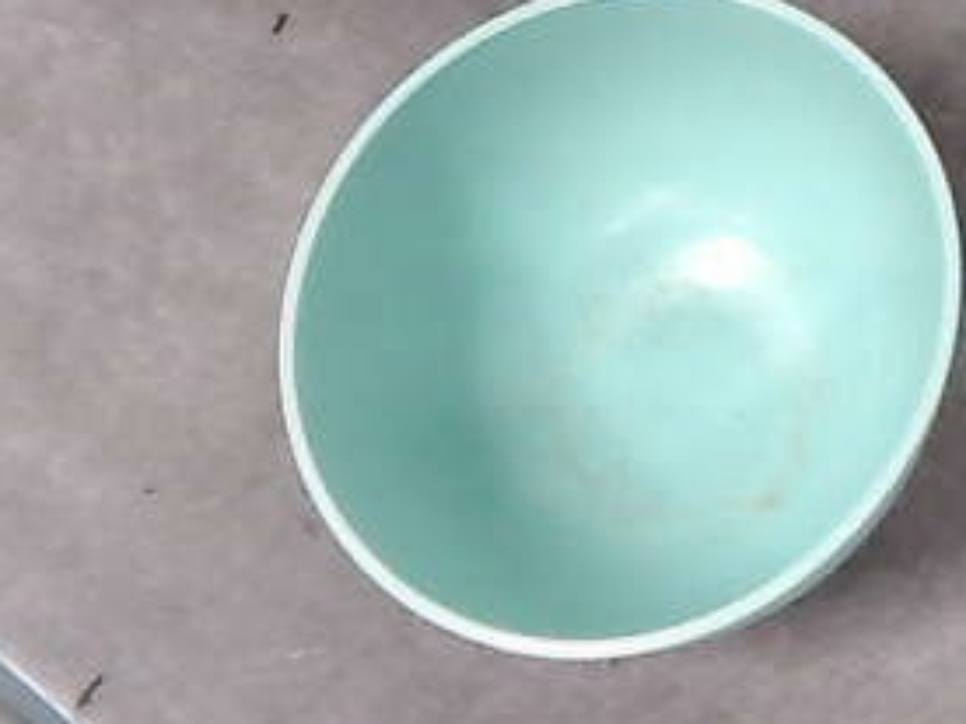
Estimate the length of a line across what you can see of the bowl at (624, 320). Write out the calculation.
True span ~ 11.6 cm
Opposite edges: (281, 320), (960, 320)
Span in pixels = 960 - 281 = 679 px
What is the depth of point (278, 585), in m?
0.334
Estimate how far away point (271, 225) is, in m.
0.354
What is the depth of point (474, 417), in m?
0.309
